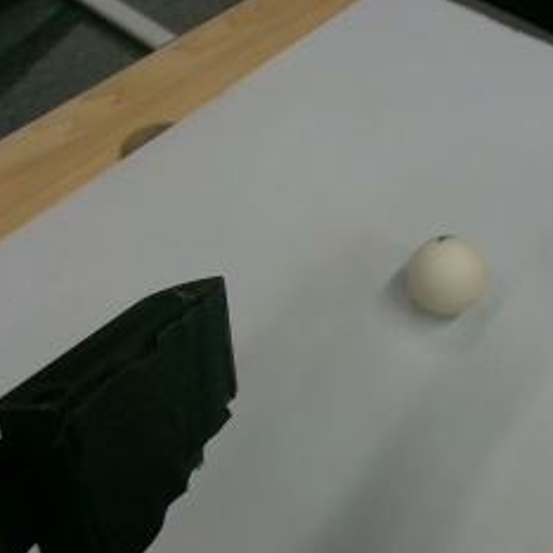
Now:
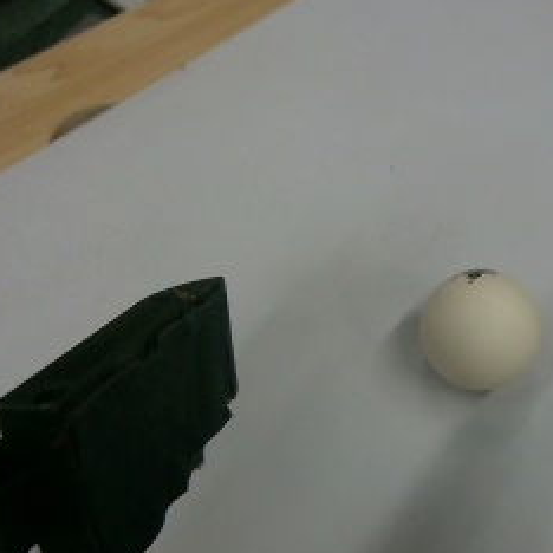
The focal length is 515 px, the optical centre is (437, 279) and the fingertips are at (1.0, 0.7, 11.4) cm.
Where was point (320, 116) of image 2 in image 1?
[327, 131]
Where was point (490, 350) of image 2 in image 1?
[453, 285]
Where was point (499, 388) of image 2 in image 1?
[462, 314]
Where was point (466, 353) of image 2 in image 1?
[438, 288]
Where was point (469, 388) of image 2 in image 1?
[442, 314]
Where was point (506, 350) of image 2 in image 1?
[464, 285]
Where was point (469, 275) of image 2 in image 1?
[438, 239]
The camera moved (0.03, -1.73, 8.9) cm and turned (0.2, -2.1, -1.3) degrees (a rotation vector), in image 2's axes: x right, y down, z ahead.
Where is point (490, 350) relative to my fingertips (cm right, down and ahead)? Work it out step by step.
Match in image 1: (453, 285)
Lens distortion: small
Without the rotation = (453, 285) rotated by (-0.2, 2.1, 1.3) degrees = (472, 287)
Disparity in y = 287 - 350 = -63 px
Pixels from centre = 287 - 279 = 8 px
Depth = (focal length * move down - pixels from centre * move ahead) / disparity = (515 * (-1.73) - 8 * 8.9) / (-63) = (-890.95 - 71.2) / (-63) = -962.15 / (-63) = 15.3 cm
Right of the camera = (x - centre x) * depth / focal length = (490 - 437) * 15.3 / 515 = 1.6 cm
Down from the camera = (y - centre y) * depth / focal length = (350 - 279) * 15.3 / 515 = 2.1 cm
Offset = (right, down, depth) - fingertips = (1.6, 2.1, 15.3) - (1.0, 0.7, 11.4) = (0.6, 1.4, 3.9) cm
Is that point where the fingertips would close? no
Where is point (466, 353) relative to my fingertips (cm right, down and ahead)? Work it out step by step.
Match in image 1: (438, 288)
Lens distortion: small
Without the rotation = (438, 288) rotated by (-0.2, 2.1, 1.3) degrees = (457, 290)
Disparity in y = 290 - 353 = -63 px
Pixels from centre = 290 - 279 = 11 px
Depth = (focal length * move down - pixels from centre * move ahead) / disparity = (515 * (-1.73) - 11 * 8.9) / (-63) = (-890.95 - 97.9) / (-63) = -988.85 / (-63) = 15.7 cm
Right of the camera = (x - centre x) * depth / focal length = (466 - 437) * 15.7 / 515 = 0.9 cm
Down from the camera = (y - centre y) * depth / focal length = (353 - 279) * 15.7 / 515 = 2.3 cm
Offset = (right, down, depth) - fingertips = (0.9, 2.3, 15.7) - (1.0, 0.7, 11.4) = (-0.1, 1.6, 4.3) cm
Is that point where the fingertips would close? no
